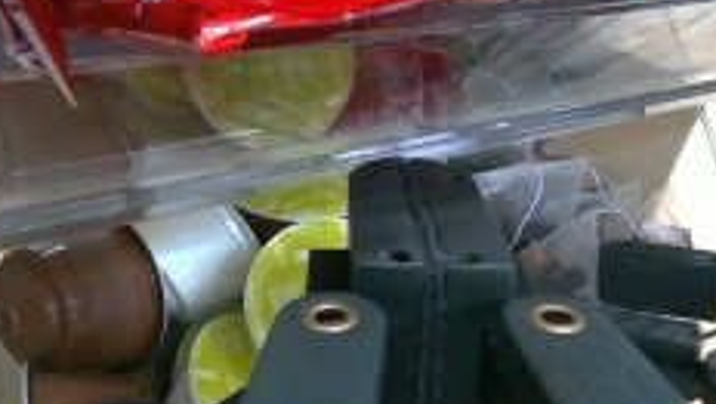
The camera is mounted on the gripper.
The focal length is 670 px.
Prompt: Which is at a greater distance from the camera, the point at x=7, y=47 or the point at x=674, y=174?
Response: point at x=674, y=174

Prompt: Is the point at x=91, y=10 set back farther from the camera than the point at x=273, y=208?
Response: No.

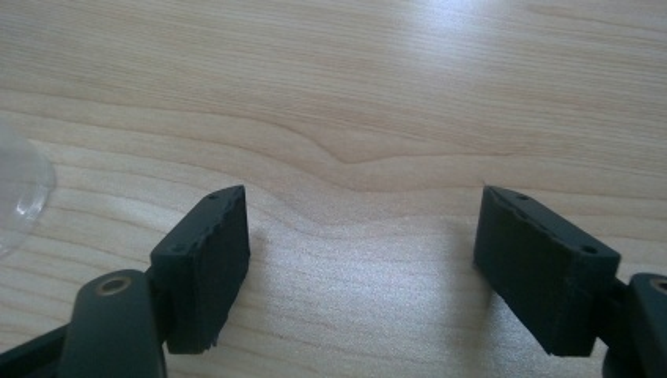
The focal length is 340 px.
Prompt: Which is at a greater distance from the camera, the point at x=244, y=359 or the point at x=65, y=163?
Response: point at x=65, y=163

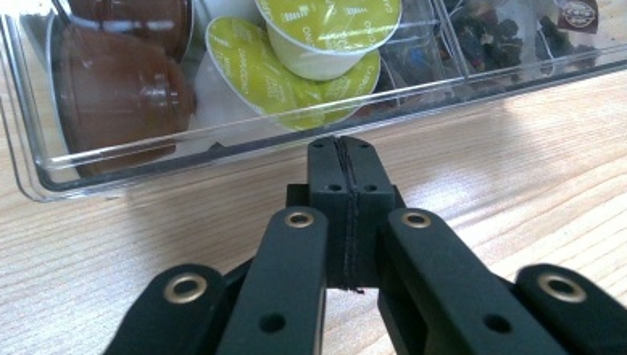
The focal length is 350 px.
Prompt: Which is at a greater distance from the camera, the point at x=249, y=99 or the point at x=281, y=258?
Response: point at x=249, y=99

